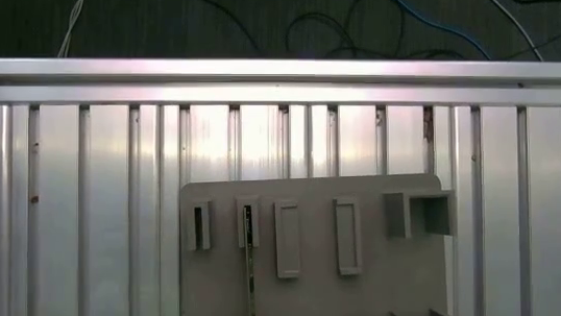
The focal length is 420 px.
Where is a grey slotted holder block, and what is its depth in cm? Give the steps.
Location: (340, 277)
Edge pixels: (182, 307), (445, 303)
Apparent size = sqrt((445 - 182)^2 + (307 - 303)^2) = 263 px
Actual size ≈ 20.7 cm
Depth = focal length * actual size / apparent size = 420 * 20.7 / 263 = 33.1 cm
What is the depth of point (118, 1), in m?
1.16
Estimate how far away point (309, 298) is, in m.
0.32
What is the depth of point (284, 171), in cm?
33.3
